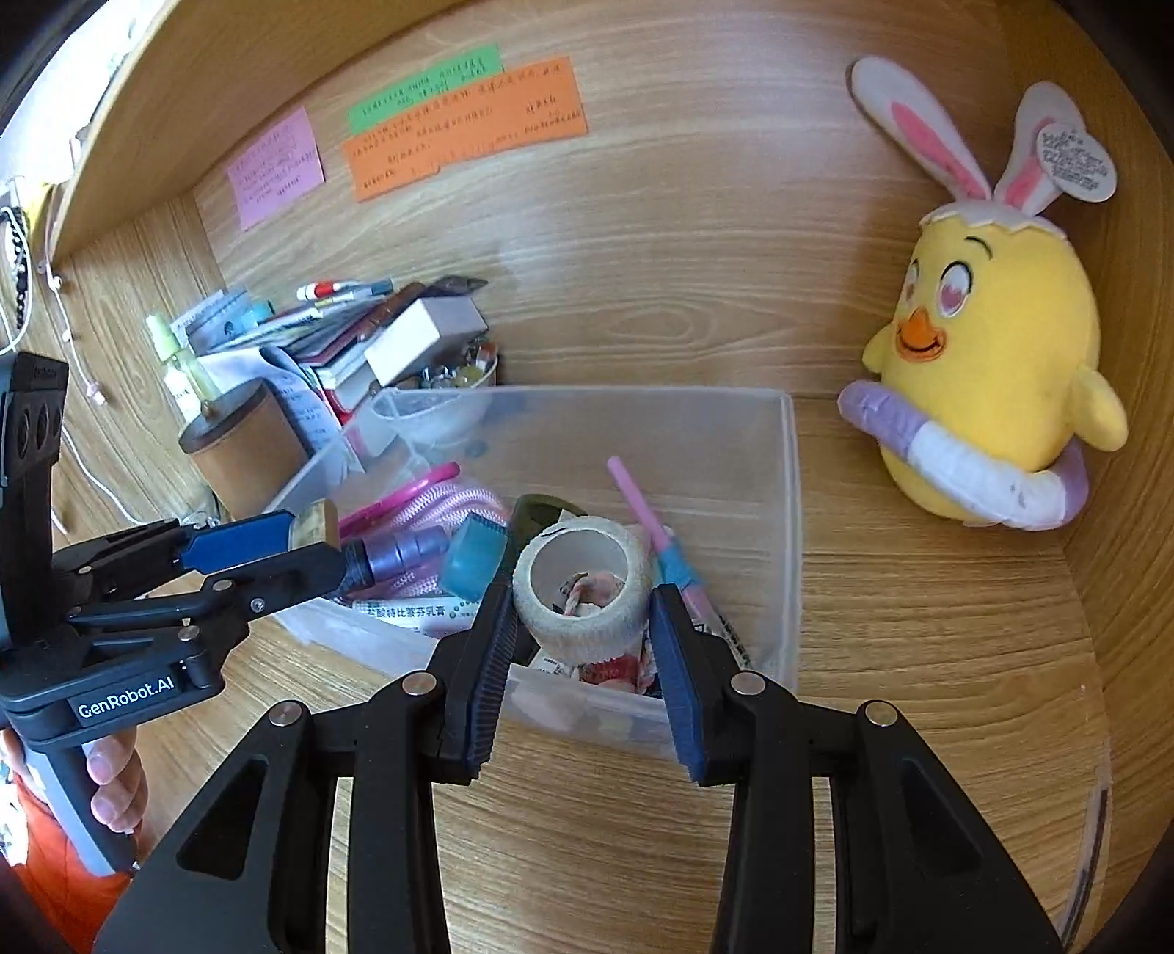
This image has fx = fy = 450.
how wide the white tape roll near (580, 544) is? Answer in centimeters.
3.6
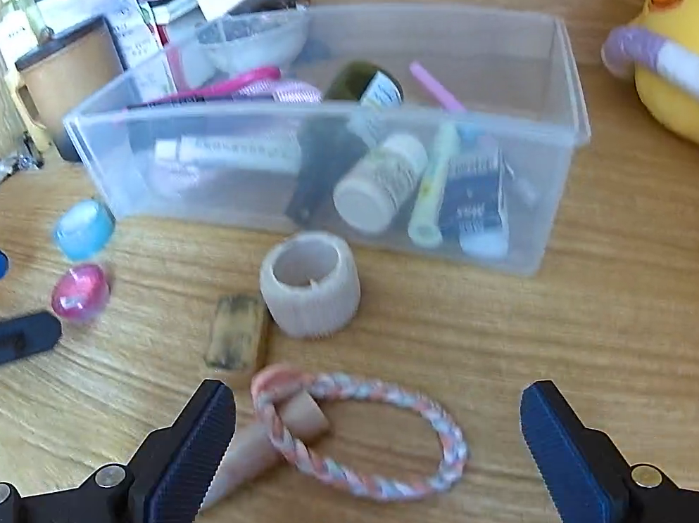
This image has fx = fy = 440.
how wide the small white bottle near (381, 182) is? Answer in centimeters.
2.5
